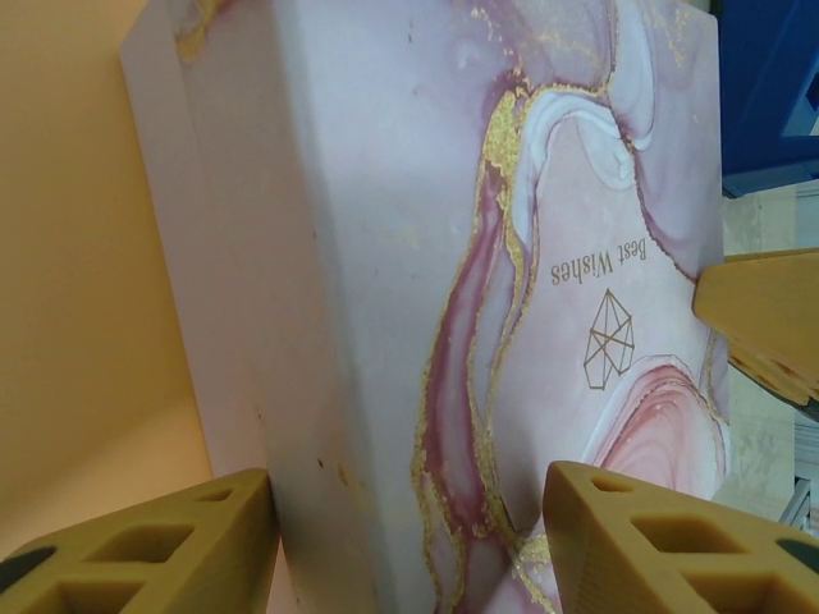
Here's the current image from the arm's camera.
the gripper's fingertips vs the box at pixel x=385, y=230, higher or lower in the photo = Lower
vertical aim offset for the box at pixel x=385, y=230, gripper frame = Up 0.052 m
